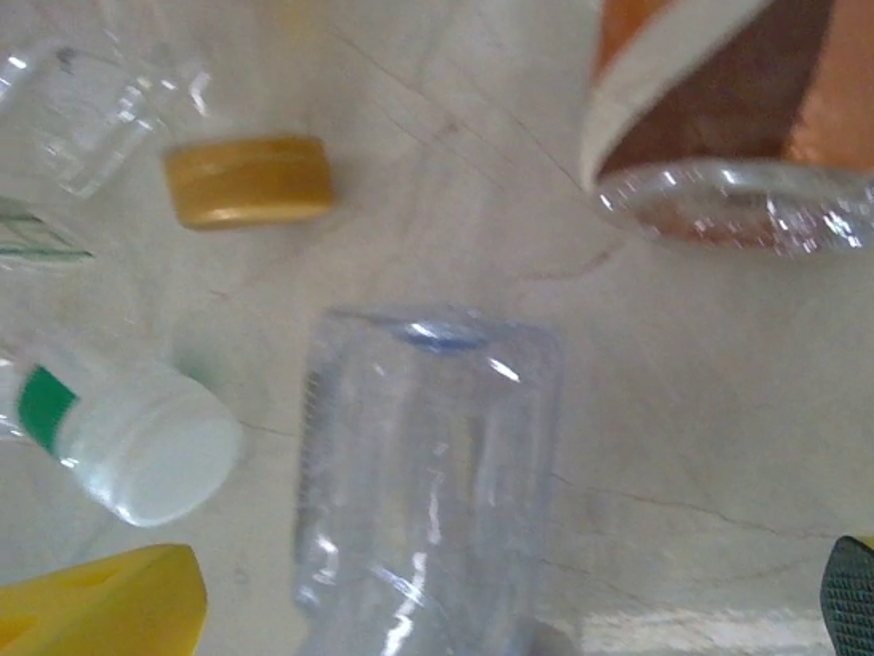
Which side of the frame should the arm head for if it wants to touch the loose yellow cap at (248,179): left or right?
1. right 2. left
2
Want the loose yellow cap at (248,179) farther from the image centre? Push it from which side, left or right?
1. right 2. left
1
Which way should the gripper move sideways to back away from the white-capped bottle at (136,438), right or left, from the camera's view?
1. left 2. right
2
